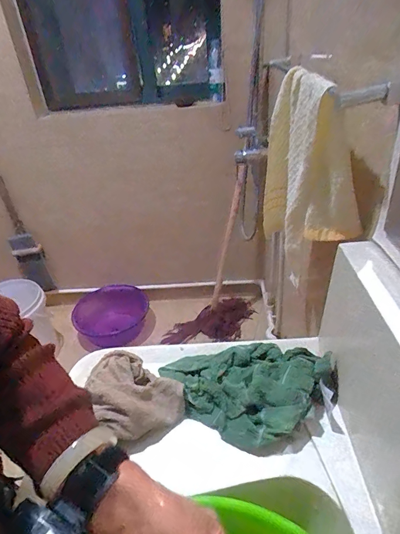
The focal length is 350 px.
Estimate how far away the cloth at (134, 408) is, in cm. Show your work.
Endpoints: (100, 359), (168, 433)
Physical span ~ 13.8 cm
Span in pixels = sqrt((168 - 100)**2 + (433 - 359)**2) = 100 px
Depth = focal length * physical span / span in pixels = 350 * 13.8 / 100 = 48.3 cm
